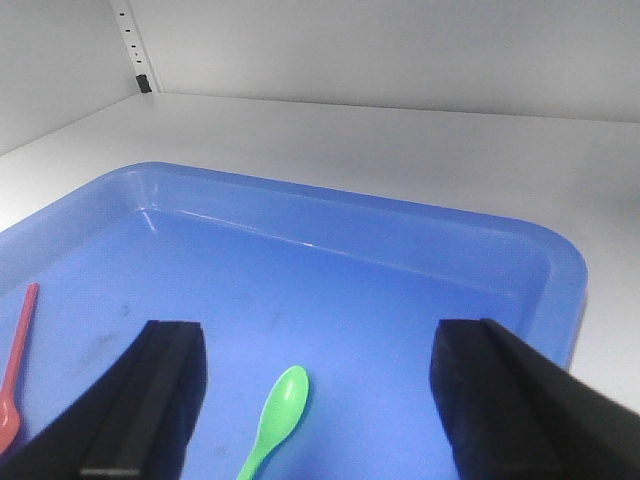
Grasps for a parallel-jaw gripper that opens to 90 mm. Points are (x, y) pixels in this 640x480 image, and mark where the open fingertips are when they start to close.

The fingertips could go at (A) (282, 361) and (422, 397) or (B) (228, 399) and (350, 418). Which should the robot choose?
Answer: B

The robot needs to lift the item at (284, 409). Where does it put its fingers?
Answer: [[227, 385], [361, 430]]

